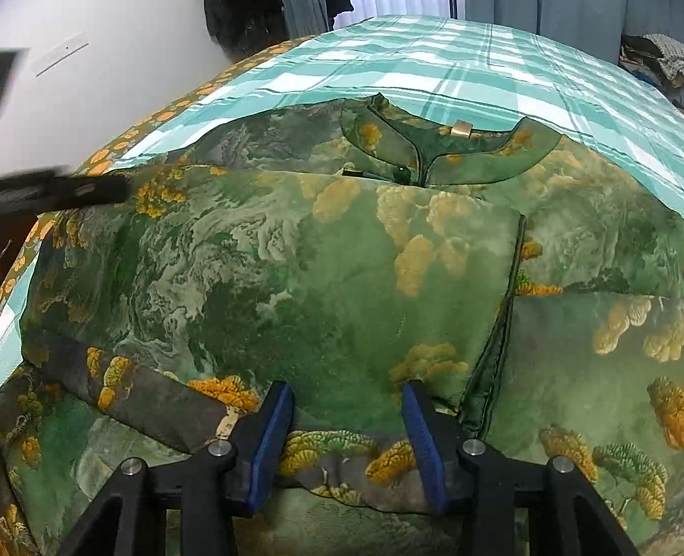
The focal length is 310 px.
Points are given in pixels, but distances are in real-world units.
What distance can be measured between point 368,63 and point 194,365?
529mm

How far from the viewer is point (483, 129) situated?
0.254 metres

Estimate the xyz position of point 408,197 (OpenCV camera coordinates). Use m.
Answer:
(0.027, -0.034, 0.125)

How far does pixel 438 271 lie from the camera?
0.368 ft

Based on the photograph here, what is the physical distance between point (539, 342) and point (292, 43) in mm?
1011

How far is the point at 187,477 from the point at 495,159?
22.6 centimetres

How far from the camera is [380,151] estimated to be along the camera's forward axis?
193 millimetres

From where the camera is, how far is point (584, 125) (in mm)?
269

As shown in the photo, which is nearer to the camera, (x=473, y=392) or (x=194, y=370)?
(x=473, y=392)

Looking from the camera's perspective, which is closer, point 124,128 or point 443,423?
point 443,423

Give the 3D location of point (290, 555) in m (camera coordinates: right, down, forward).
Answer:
(-0.017, 0.084, 0.066)

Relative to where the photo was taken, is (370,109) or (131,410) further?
(370,109)

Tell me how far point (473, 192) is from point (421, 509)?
6.30 inches

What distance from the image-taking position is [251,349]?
0.120 meters

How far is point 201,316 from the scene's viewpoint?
12.8cm

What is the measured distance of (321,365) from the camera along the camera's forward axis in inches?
4.48

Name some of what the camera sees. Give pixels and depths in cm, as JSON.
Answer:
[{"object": "green printed garment", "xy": [301, 271], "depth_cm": 12.4}, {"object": "bed", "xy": [503, 74], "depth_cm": 38.1}]

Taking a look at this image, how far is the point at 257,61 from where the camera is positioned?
0.631m
